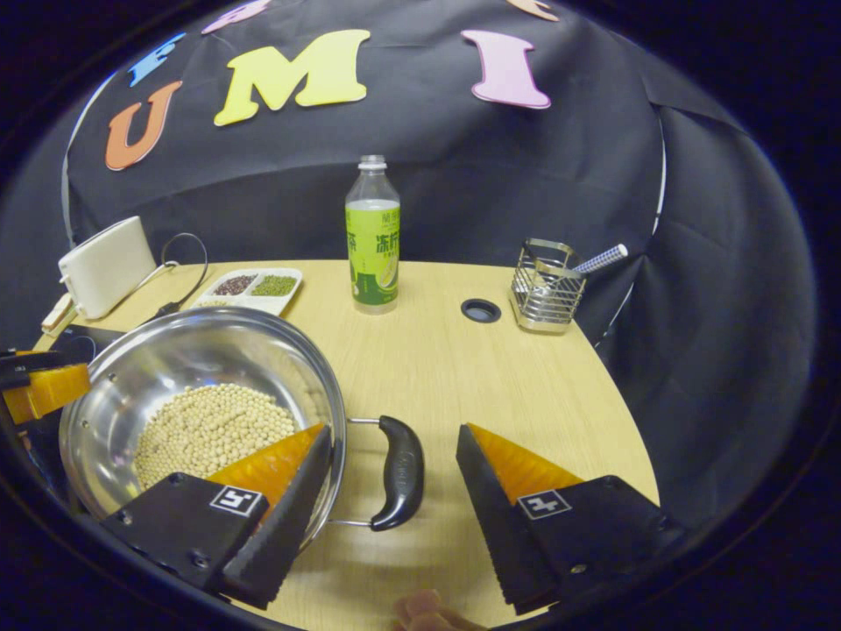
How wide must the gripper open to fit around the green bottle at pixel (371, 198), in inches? Around 2.3in
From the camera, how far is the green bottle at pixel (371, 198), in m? Around 0.278m
